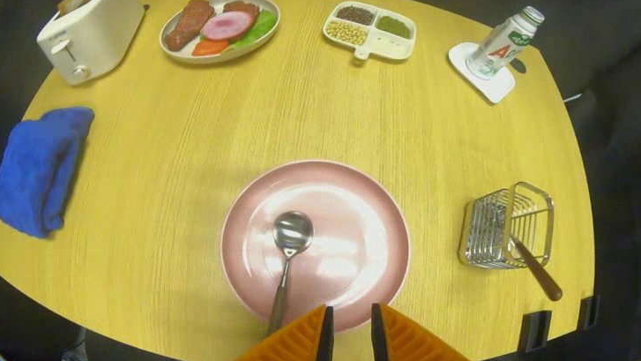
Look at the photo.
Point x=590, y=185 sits 61 cm from the camera.
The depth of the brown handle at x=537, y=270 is 20 cm.
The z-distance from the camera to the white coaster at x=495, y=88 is 46 cm.
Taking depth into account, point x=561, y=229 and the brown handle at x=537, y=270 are 28 cm apart.
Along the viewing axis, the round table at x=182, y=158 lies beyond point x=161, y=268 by 6 cm.
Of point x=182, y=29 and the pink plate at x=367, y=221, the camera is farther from point x=182, y=29.
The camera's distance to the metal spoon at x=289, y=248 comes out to 30 cm.
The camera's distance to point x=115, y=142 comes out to 33 cm.
